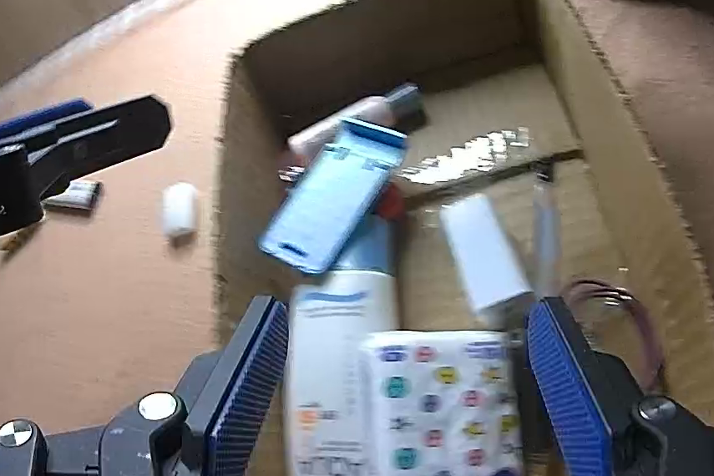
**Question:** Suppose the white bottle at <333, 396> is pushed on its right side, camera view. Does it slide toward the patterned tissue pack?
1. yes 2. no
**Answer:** 2

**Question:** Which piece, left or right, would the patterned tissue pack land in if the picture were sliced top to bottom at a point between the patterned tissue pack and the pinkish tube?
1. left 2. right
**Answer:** 2

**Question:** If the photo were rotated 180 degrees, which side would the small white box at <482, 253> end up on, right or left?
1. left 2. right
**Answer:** 1

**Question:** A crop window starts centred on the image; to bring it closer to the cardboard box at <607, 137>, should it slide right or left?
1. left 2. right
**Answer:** 2

